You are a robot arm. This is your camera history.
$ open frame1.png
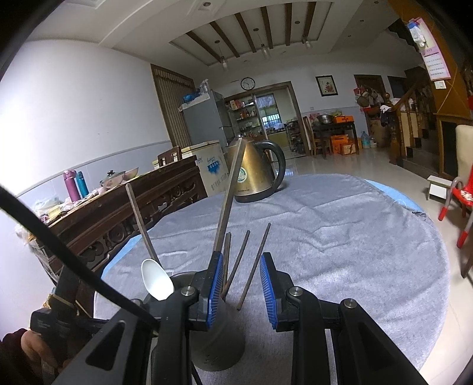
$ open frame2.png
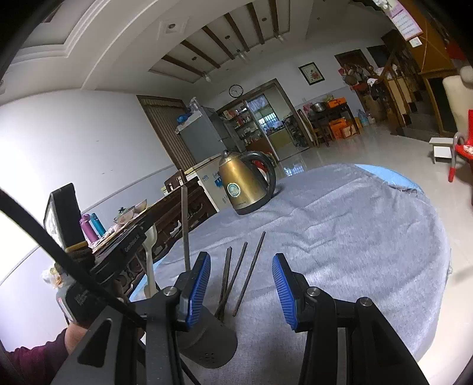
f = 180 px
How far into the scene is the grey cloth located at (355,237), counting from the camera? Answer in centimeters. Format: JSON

{"estimate_cm": 26.3}

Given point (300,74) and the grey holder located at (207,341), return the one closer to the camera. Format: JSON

{"estimate": "grey holder located at (207,341)"}

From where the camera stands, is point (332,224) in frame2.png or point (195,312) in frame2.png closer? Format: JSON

{"estimate": "point (195,312) in frame2.png"}

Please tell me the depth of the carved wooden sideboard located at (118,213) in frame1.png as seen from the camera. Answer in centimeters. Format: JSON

{"estimate_cm": 53.3}

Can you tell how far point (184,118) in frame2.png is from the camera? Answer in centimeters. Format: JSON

{"estimate_cm": 287.1}

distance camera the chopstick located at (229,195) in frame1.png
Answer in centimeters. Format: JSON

{"estimate_cm": 14.9}

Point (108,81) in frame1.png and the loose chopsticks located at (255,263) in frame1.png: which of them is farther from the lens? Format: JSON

{"estimate": "point (108,81) in frame1.png"}

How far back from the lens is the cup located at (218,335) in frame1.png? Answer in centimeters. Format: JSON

{"estimate_cm": 13.0}

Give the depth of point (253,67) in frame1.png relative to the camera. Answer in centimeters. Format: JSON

{"estimate_cm": 363.2}

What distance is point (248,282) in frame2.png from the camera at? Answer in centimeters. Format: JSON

{"estimate_cm": 31.7}

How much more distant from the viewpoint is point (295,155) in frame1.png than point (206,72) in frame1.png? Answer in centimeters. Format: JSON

{"estimate_cm": 114.0}

